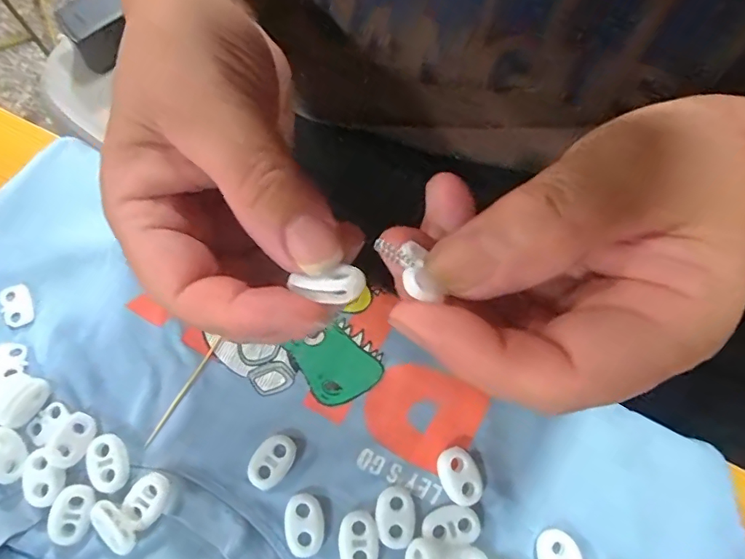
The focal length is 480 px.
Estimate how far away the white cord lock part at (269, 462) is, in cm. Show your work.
Edge pixels: (289, 436), (254, 486)
Actual size ≈ 2.5 cm
Size in the image = √((289 − 254)² + (486 − 436)²) = 61 px
Depth = focal length × actual size / size in the image = 480 × 2.5 / 61 = 19.7 cm
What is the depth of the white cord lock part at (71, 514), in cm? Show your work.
Edge pixels: (78, 484), (62, 546)
Actual size ≈ 2.5 cm
Size in the image = √((78 − 62)² + (546 − 484)²) = 64 px
Depth = focal length × actual size / size in the image = 480 × 2.5 / 64 = 18.8 cm
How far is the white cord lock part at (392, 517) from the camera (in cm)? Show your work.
Edge pixels: (396, 485), (395, 549)
Actual size ≈ 2.5 cm
Size in the image = √((396 − 395)² + (549 − 485)²) = 64 px
Depth = focal length × actual size / size in the image = 480 × 2.5 / 64 = 18.8 cm
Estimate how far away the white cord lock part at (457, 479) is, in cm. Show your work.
Edge pixels: (446, 449), (473, 504)
Actual size ≈ 2.5 cm
Size in the image = √((473 − 446)² + (504 − 449)²) = 61 px
Depth = focal length × actual size / size in the image = 480 × 2.5 / 61 = 19.7 cm
